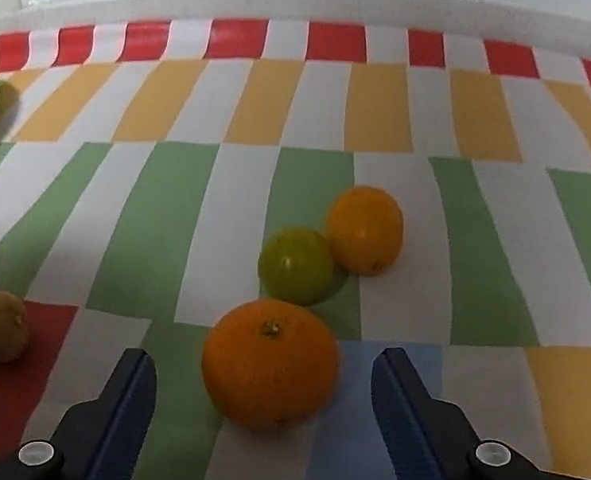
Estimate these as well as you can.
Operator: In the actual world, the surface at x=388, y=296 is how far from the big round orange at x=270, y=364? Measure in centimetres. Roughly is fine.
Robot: 7
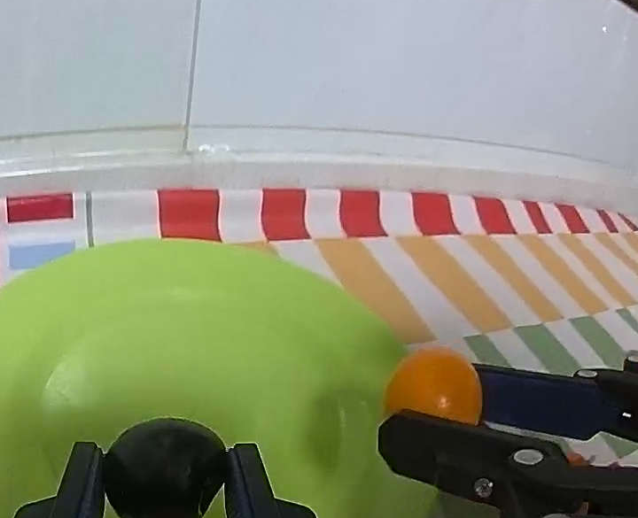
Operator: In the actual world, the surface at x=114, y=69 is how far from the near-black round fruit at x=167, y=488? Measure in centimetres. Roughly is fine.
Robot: 27
